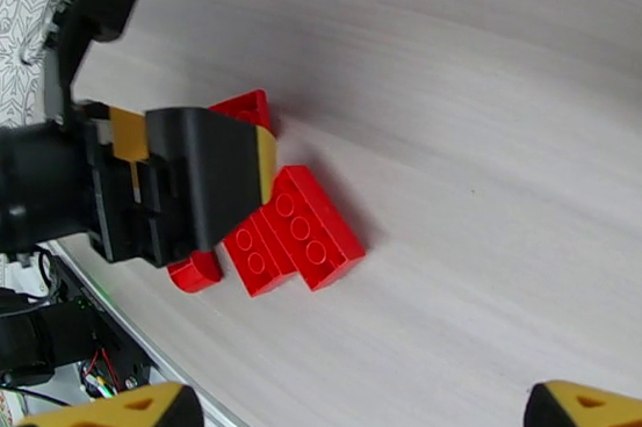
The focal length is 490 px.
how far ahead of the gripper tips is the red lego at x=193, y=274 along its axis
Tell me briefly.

Still 7.3 inches.

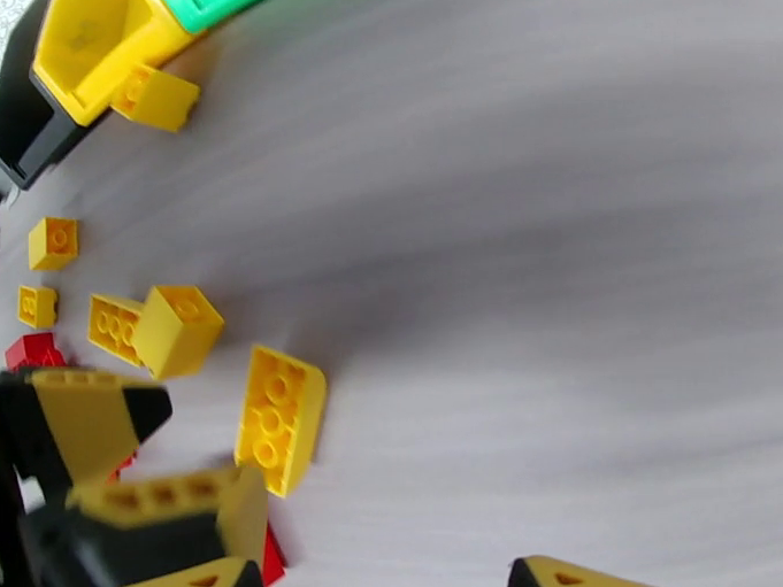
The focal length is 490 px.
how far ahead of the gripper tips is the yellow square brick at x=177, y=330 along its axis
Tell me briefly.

Still 5.5 inches.

